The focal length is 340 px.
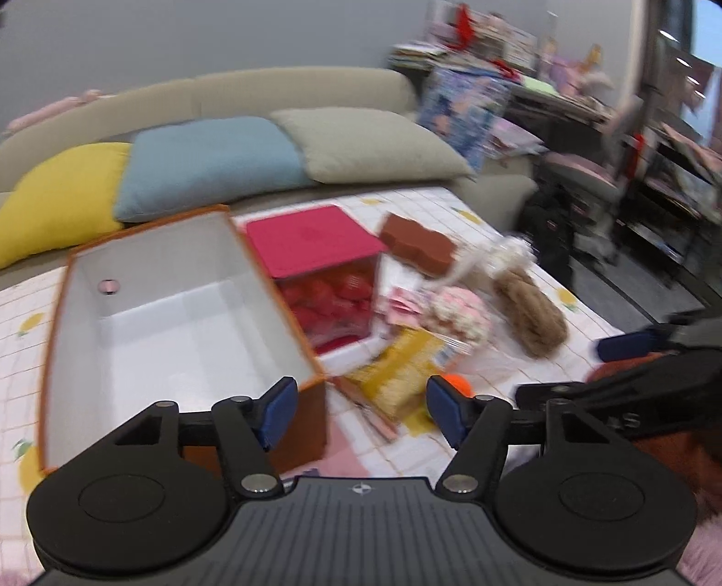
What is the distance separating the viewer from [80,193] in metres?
0.518

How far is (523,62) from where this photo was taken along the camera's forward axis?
149.8cm

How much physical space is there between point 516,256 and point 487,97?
686 mm

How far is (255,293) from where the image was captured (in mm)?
348

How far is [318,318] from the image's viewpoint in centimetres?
35.2

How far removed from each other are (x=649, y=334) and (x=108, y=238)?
21.51 inches

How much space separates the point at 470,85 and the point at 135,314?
1065 millimetres

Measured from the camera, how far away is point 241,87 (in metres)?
1.117

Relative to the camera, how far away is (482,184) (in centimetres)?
98.3

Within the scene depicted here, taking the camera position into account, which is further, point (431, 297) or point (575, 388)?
point (431, 297)

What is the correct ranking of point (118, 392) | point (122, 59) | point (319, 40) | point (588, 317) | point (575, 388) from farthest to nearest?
1. point (319, 40)
2. point (122, 59)
3. point (588, 317)
4. point (118, 392)
5. point (575, 388)

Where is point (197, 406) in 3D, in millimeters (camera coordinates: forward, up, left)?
(307, -115, 167)

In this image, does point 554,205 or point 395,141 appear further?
point 554,205

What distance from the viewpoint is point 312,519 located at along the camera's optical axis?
0.163 feet

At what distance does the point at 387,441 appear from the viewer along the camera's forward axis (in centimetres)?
30.1

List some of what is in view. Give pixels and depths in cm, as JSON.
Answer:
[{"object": "open orange box", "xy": [176, 326], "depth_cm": 38.9}]

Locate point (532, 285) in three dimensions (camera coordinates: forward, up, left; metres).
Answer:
(0.429, 0.012, -0.234)

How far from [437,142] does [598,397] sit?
2.813 ft
